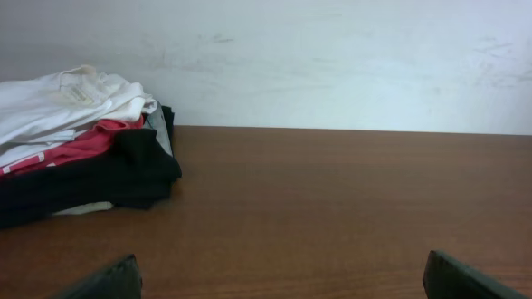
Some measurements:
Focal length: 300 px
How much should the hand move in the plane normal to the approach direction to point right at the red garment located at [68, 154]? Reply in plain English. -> It's 28.1 cm to the left and 8.2 cm down.
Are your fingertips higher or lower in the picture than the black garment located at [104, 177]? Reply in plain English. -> The fingertips are lower in the picture.
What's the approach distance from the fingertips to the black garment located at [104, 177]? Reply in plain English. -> That'd be 25.0 cm.
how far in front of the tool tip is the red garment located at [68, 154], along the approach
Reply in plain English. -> Approximately 27.1 cm.
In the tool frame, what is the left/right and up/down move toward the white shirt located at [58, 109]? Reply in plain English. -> Aligning the claw with the white shirt located at [58, 109] in the gripper frame takes 29.3 cm to the left and 2.9 cm down.
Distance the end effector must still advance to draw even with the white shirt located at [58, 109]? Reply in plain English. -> That'd be 29.6 cm.
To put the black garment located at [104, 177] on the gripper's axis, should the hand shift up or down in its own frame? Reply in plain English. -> Move the gripper down.
